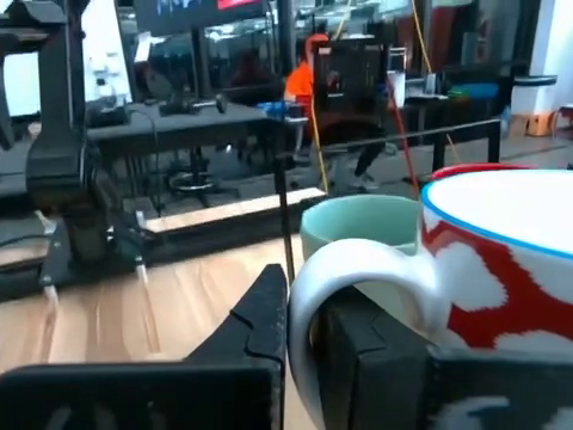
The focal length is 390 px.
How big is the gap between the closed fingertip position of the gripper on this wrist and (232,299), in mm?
329

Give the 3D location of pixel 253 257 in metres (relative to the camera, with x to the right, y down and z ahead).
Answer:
(-0.044, 0.056, 0.517)

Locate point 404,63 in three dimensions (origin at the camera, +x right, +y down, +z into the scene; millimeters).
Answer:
(678, -876, 2297)

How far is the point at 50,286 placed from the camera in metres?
0.432

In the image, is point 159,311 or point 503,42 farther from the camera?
point 503,42

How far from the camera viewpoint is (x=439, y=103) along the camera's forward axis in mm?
2591

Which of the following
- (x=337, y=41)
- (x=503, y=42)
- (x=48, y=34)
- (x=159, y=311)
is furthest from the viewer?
(x=503, y=42)

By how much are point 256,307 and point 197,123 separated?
760 mm

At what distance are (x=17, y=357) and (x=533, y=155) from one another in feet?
15.440

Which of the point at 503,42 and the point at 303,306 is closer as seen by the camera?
the point at 303,306

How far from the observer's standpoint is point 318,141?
2.329m

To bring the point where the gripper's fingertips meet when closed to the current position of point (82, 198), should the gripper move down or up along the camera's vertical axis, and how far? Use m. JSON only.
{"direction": "up", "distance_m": 0.037}

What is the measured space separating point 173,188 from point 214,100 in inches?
98.48

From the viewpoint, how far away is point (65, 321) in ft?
1.295

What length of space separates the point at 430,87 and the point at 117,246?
8.566ft

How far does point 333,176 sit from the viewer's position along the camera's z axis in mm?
3546

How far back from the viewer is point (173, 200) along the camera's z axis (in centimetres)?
324.8

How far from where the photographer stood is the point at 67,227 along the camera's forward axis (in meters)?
0.456

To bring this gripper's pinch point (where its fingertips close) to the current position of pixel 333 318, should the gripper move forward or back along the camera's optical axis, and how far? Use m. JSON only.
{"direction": "back", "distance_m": 0.035}

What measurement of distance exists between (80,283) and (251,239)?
0.229m

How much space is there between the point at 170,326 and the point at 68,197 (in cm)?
18.6

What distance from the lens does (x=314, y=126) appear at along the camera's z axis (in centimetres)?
225.0

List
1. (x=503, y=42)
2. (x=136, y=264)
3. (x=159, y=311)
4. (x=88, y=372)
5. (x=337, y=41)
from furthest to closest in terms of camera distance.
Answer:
(x=503, y=42), (x=337, y=41), (x=136, y=264), (x=159, y=311), (x=88, y=372)

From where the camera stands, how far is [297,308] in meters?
0.087

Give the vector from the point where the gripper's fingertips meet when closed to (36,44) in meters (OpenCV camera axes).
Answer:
(-0.216, -0.164, 0.205)

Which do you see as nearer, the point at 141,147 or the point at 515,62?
the point at 141,147

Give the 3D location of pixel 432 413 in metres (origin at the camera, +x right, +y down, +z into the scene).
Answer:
(0.015, 0.020, 0.040)
